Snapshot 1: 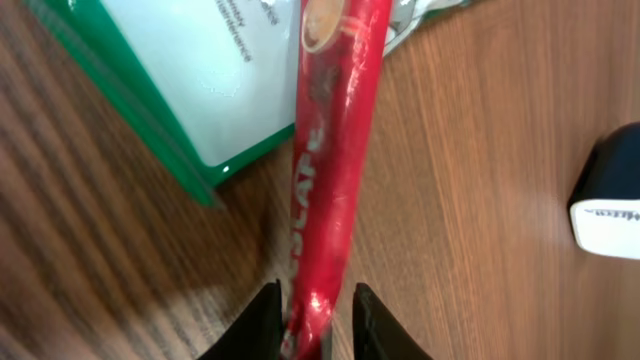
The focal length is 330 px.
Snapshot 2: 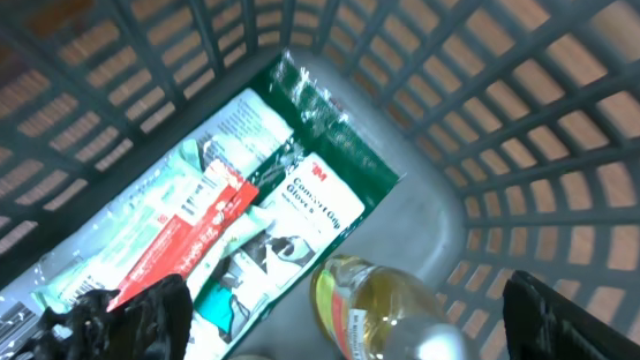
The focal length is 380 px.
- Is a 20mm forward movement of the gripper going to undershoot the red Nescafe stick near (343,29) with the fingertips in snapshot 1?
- Nope
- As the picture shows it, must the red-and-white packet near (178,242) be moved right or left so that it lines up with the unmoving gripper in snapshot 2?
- Right
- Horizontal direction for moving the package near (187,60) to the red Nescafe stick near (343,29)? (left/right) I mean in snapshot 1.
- Right
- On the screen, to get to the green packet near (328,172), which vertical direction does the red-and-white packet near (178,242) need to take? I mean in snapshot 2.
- Up
